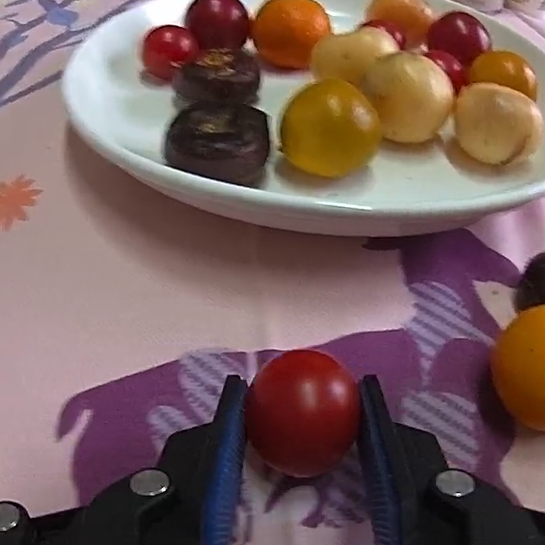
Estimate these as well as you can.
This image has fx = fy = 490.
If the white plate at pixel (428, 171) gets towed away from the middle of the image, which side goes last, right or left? left
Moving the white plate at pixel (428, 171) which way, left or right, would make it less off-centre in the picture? left
